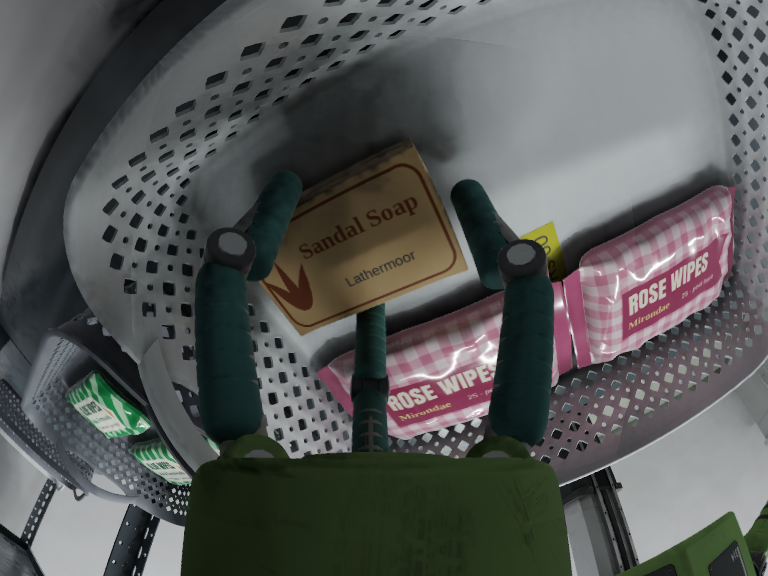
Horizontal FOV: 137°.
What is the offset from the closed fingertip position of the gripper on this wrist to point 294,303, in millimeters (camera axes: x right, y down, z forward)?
(-36, 26, 10)

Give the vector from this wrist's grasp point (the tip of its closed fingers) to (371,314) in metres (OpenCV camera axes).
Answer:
(-0.002, 0.031, 0.019)

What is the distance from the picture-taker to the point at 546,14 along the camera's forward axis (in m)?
0.093

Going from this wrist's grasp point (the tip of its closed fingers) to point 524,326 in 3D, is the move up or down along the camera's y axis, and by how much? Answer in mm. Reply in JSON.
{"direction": "down", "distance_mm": 28}

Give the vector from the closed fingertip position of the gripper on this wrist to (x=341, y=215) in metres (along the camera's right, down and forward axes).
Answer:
(-0.012, -0.008, -0.012)

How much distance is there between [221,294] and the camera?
67 mm

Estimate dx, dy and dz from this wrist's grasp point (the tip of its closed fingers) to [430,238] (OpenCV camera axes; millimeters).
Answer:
(22, 0, -8)

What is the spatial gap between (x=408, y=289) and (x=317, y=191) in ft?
0.178

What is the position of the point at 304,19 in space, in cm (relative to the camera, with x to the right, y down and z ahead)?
(-2.1, -7.1, 6.3)

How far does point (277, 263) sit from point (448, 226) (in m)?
0.070

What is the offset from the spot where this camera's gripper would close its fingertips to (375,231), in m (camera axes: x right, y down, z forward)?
(0.001, -0.003, -0.009)

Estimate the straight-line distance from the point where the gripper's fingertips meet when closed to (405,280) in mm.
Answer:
20

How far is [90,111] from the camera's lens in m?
0.113

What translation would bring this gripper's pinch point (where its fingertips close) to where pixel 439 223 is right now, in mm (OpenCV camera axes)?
(25, -5, -11)

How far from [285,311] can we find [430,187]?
0.083m

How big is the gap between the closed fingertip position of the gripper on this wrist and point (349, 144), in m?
0.046

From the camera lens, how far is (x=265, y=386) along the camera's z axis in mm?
160

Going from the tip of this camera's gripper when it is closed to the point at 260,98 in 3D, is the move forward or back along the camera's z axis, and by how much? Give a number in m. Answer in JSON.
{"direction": "back", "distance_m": 0.029}

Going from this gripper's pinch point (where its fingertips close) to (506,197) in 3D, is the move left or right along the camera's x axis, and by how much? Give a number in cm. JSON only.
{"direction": "right", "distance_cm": 6.2}

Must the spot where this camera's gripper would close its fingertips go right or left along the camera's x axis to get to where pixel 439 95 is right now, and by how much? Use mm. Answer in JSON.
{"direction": "right", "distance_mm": 27}
